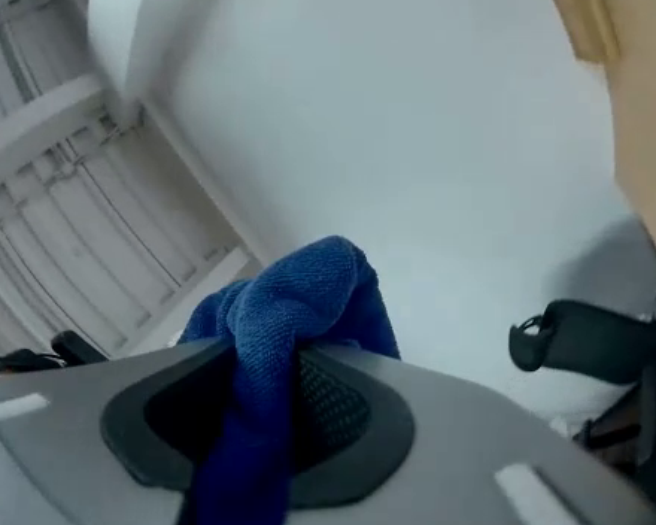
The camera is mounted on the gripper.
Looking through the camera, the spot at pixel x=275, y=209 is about 1234 millimeters away.
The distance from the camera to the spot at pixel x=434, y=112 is 585 millimeters.
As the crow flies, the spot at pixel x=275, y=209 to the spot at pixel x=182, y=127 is 799 millimeters.
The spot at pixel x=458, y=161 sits 668 millimeters from the camera.
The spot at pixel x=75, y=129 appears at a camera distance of 714 millimeters.
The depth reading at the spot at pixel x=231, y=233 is 1438 millimeters.
